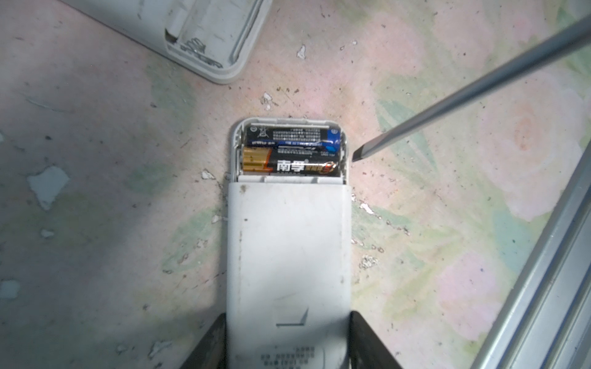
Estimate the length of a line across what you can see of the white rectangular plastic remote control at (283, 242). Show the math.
True size: about 5.2 cm
Opposite edges: (227, 242), (350, 243)
Apparent size = sqrt((350 - 227)^2 + (243 - 242)^2) = 123 px
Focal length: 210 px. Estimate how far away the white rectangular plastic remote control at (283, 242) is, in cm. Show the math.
Distance = focal length * true size / apparent size = 210 * 5.2 / 123 = 8.9 cm
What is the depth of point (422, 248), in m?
0.12
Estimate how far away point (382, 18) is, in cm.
11.8
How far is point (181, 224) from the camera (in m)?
0.10
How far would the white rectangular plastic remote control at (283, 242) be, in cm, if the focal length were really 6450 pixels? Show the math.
Distance = focal length * true size / apparent size = 6450 * 5.2 / 123 = 272.7 cm
